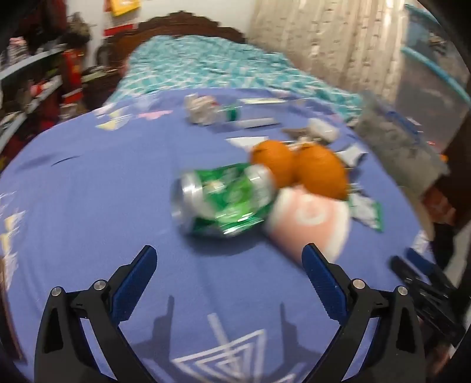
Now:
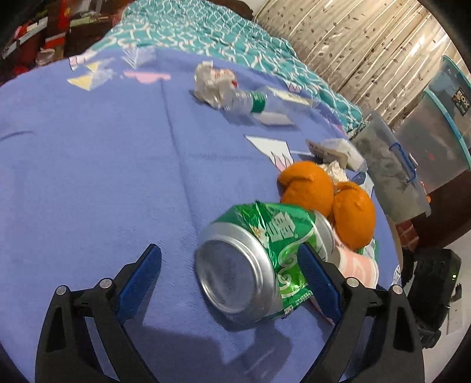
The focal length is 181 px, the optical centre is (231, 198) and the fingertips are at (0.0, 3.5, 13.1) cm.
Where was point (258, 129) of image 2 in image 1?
[240, 132]
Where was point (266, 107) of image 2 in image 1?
[242, 114]
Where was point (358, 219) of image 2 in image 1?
[317, 170]
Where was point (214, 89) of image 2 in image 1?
[199, 112]
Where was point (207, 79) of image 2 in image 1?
[191, 106]
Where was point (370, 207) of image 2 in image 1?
[331, 159]
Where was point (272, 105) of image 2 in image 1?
[248, 111]
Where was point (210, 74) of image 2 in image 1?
[194, 102]
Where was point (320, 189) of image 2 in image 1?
[271, 153]
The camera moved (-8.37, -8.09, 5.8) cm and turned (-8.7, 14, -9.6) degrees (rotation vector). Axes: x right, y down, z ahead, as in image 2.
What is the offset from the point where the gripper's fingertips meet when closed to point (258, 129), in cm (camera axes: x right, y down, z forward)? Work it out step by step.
Match in image 1: (240, 132)
Lens distortion: small
With the camera's turn undone = (240, 132) rotated by (8.7, -14, 9.6) degrees = (209, 97)
Shift in x = 209 - 258 = -49 px
Pixels from centre = 209 - 231 = -22 px
Depth = (focal length × move right - pixels from centre × move ahead) / shift = (181 × (-8.37) - (-22) × 5.8) / (-49) = (-1514.97 - (-127.6)) / (-49) = -1387.37 / (-49) = 28.3 cm
Right of the camera ≈ 4.5 cm
Down from the camera ≈ -11.4 cm
Offset = (right, down, depth) - fingertips = (4.5, -11.4, 28.3) - (0.0, 3.5, 13.1) = (4.5, -14.9, 15.2) cm
Between the fingers? no
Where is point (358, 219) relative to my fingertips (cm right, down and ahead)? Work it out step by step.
Match in image 1: (317, 170)
Lens distortion: too large to triangulate
Depth by eye ≈ 17.2 cm
Right of the camera ≈ 14.8 cm
Down from the camera ≈ 2.5 cm
Offset = (right, down, depth) - fingertips = (14.8, 2.5, 17.2) - (0.0, 3.5, 13.1) = (14.8, -1.0, 4.1) cm
Between the fingers? no
